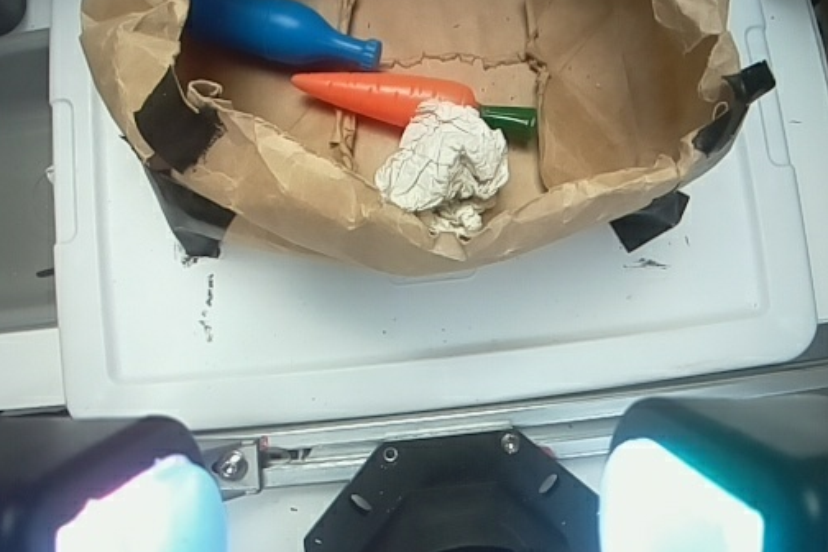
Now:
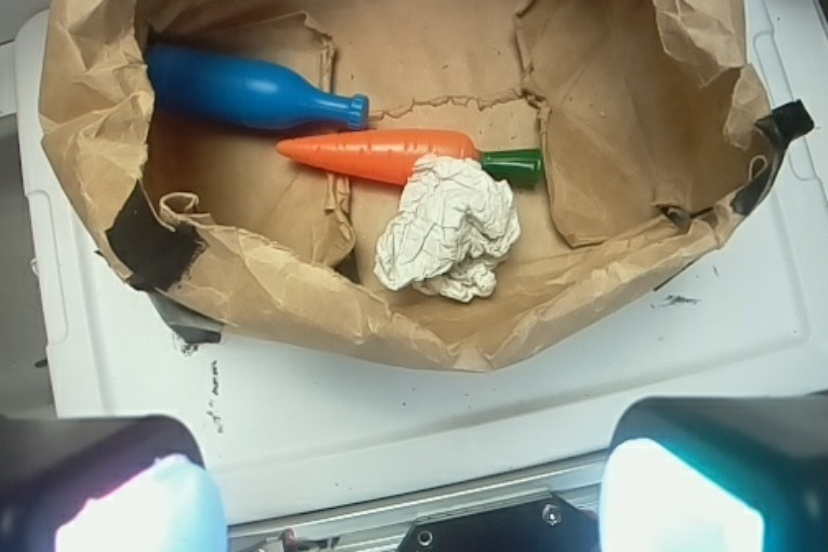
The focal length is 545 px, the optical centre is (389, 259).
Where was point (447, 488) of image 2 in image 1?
[416, 414]
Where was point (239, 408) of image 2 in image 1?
[229, 319]
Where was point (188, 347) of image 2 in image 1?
[188, 259]
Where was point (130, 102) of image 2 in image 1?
[167, 7]
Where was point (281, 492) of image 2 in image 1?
[261, 402]
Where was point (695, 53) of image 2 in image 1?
[682, 20]
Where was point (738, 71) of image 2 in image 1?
[717, 37]
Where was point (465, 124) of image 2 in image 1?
[470, 80]
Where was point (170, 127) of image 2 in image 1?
[194, 51]
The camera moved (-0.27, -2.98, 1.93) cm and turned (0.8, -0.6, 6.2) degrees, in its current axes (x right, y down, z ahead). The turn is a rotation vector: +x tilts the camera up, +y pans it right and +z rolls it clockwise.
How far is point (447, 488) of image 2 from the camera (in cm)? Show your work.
Same point in image 1: (416, 414)
Lens distortion: small
Corrected for the turn = (416, 414) rotated by (-0.8, 0.6, -6.2) degrees = (439, 418)
Shift in y = 418 − 488 = -70 px
Pixels from centre = 418 − 259 = 159 px
Depth = (focal length × move down − pixels from centre × move ahead) / shift = (545 × (-2.98) − 159 × 1.93) / (-70) = (-1624.1 − 306.87) / (-70) = -1930.97 / (-70) = 27.6 cm
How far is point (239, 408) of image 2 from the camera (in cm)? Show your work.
Same point in image 1: (229, 319)
Lens distortion: small
Corrected for the turn = (229, 319) rotated by (-0.8, 0.6, -6.2) degrees = (243, 343)
Shift in y = 343 − 408 = -65 px
Pixels from centre = 343 − 259 = 84 px
Depth = (focal length × move down − pixels from centre × move ahead) / shift = (545 × (-2.98) − 84 × 1.93) / (-65) = (-1624.1 − 162.12) / (-65) = -1786.22 / (-65) = 27.5 cm
